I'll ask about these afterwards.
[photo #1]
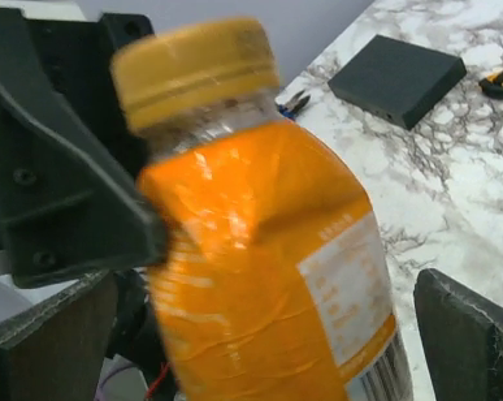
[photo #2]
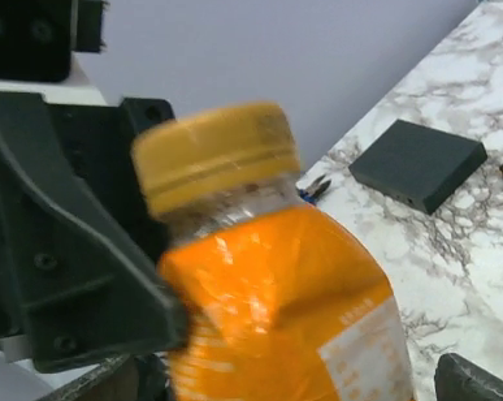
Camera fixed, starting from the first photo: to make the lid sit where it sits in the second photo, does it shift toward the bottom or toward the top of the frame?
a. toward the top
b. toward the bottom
b
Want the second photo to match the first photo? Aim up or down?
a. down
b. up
a
